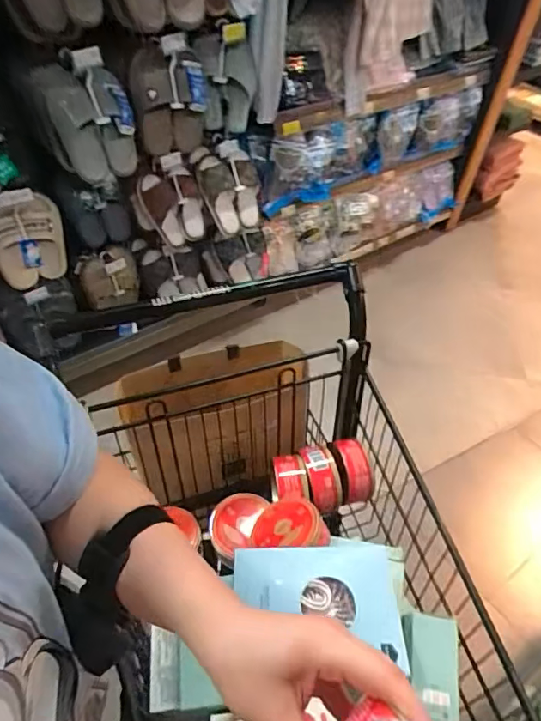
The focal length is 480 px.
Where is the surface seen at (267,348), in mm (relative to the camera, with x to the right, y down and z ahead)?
(-5, -21, 866)

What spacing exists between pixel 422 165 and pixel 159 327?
5.636 feet

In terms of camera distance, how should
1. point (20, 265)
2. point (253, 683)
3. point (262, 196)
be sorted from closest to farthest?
point (253, 683), point (20, 265), point (262, 196)

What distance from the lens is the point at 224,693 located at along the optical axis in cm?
28.2

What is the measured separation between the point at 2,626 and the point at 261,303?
202.6cm

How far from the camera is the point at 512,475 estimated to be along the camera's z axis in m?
1.897

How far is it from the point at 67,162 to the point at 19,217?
0.235 m

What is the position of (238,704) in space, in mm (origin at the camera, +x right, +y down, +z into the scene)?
(-18, 197, 277)

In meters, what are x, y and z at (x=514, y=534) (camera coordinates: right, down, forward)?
(0.891, 0.634, 1.762)

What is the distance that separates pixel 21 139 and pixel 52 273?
1.440ft

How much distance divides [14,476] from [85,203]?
62.11 inches

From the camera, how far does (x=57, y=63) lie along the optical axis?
1.321 metres

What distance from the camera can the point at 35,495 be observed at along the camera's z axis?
13.50 inches

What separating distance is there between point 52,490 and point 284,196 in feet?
6.469

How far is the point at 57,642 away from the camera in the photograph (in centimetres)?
34.3

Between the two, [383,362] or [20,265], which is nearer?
[20,265]

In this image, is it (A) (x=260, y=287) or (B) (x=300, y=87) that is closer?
(A) (x=260, y=287)

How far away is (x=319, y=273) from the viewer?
0.759m

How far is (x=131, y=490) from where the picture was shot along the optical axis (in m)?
0.410

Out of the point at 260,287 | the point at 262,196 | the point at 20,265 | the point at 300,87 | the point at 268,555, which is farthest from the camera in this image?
the point at 262,196

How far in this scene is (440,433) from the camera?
214.0 cm

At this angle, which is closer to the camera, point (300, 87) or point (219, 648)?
point (219, 648)

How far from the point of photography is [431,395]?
7.214ft
